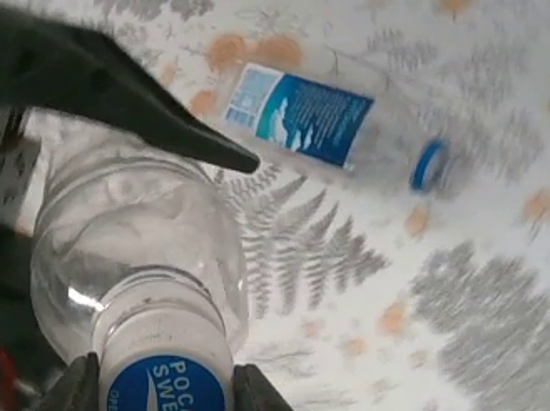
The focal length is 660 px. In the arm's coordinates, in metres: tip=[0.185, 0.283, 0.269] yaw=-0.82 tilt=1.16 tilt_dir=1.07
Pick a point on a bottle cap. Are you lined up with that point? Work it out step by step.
Bottle cap: pixel (166, 353)
Spot straight below the gripper: (455, 398)
Gap right in the picture ~ 0.011 m (measured parallel to the ground, though from here the point appears left of the landing spot)
Gap up in the picture ~ 0.002 m
Picture right, in the arm's axes = (cos(yaw), sin(yaw)) = (cos(-0.82), sin(-0.82)) = (0.682, -0.731)
Picture up, in the arm's axes = (-sin(yaw), cos(yaw)) = (0.731, 0.682)
Move = gap right * picture right + gap up * picture up = 0.011 * (0.682, -0.731) + 0.002 * (0.731, 0.682) = (0.009, -0.007) m
Goal = tip + move = (0.185, 0.283) + (0.009, -0.007) = (0.194, 0.276) m
Length of the move = sqrt(0.009**2 + (-0.007)**2) = 0.011 m
Lined up (within 0.02 m)? 0.011 < 0.02, so yes
